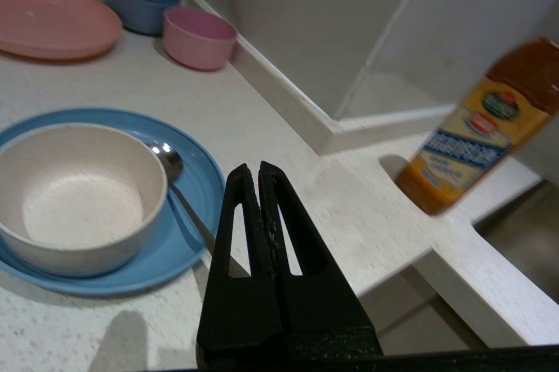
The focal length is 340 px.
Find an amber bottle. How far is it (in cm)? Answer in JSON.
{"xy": [473, 134], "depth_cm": 34.8}
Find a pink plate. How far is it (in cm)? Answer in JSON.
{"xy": [34, 26], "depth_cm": 45.0}
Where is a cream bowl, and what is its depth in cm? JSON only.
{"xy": [74, 196], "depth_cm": 27.5}
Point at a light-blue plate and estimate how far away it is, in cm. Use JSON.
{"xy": [168, 253], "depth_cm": 26.3}
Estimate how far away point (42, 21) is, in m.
0.46
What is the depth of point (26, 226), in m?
0.24
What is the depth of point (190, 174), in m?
0.33
